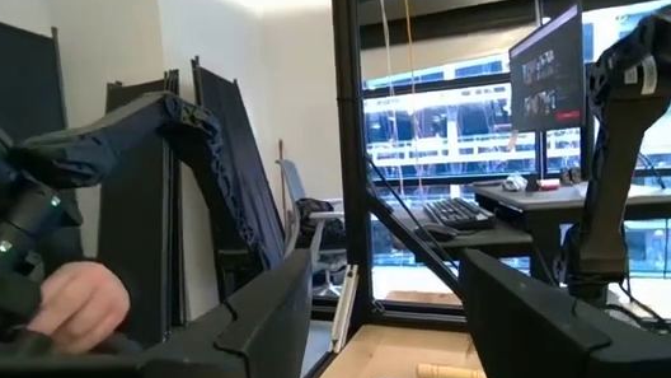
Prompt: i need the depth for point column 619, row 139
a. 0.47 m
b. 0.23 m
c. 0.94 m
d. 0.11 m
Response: a.

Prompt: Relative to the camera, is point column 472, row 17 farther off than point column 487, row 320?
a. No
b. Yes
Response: b.

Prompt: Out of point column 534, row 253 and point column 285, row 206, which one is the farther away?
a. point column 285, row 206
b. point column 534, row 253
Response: a.

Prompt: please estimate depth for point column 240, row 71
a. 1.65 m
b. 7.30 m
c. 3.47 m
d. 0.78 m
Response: c.

